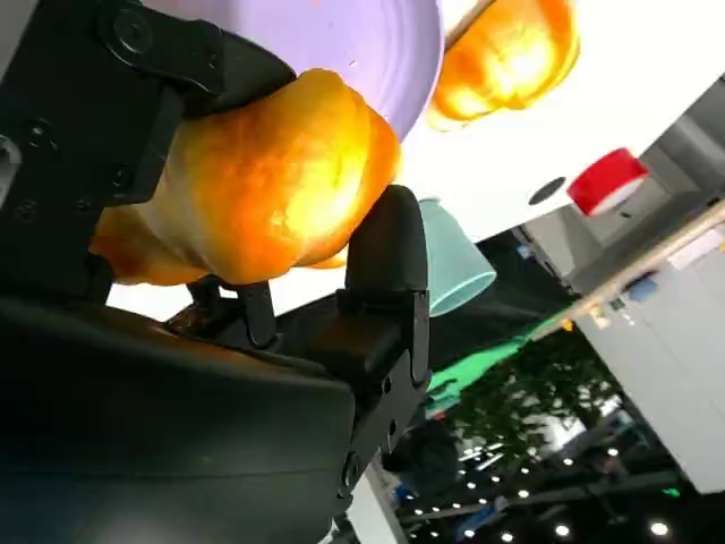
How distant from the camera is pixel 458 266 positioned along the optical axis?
1.312ft

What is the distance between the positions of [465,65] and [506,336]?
2.659 ft

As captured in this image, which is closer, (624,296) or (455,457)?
(624,296)

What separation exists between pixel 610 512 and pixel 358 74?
18.112ft

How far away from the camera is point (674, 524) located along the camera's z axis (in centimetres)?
354.8

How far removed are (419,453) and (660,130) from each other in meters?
2.948

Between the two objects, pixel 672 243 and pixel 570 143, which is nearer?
pixel 570 143

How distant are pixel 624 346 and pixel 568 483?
3192 millimetres

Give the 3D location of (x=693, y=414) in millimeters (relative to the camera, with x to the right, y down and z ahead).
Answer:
(1586, 662, 2105)

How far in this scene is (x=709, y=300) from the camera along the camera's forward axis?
1831 mm

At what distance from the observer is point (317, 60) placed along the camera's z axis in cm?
22.3

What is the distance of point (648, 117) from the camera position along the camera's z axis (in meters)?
0.547

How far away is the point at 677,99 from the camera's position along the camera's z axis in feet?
1.788

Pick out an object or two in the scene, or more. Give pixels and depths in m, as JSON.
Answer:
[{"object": "plate", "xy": [341, 47], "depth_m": 0.222}]

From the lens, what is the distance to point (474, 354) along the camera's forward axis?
0.944m

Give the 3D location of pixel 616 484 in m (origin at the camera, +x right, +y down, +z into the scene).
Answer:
(2.602, 2.137, 4.502)

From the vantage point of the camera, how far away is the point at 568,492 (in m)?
4.696

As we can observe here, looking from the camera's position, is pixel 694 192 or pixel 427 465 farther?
pixel 427 465
